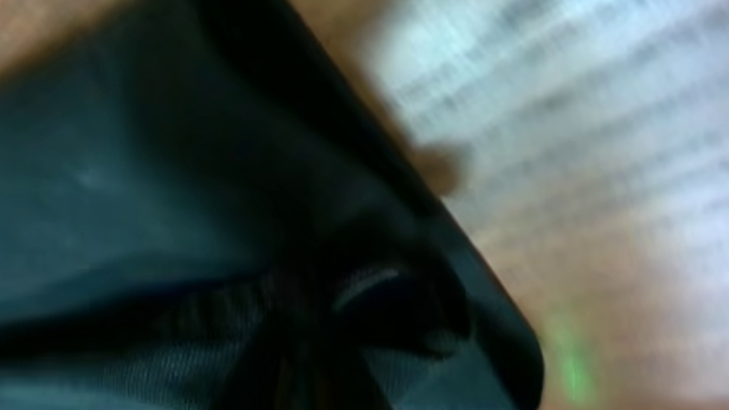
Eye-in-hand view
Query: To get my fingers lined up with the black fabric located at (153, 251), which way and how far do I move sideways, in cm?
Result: 3.4 cm left
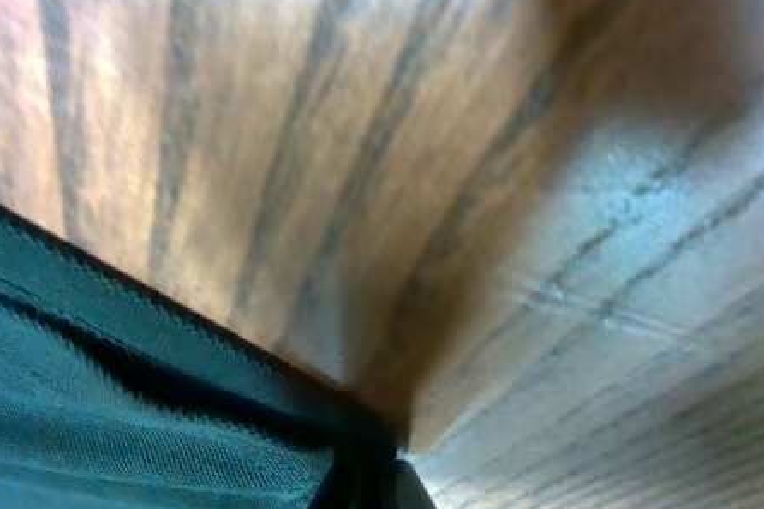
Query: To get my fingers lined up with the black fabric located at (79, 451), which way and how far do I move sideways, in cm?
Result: 6.0 cm left
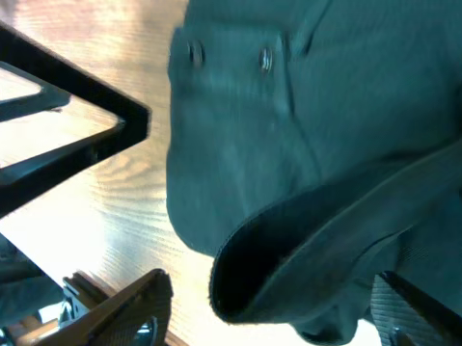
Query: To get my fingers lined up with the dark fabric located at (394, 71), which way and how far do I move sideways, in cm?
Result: 4.5 cm right
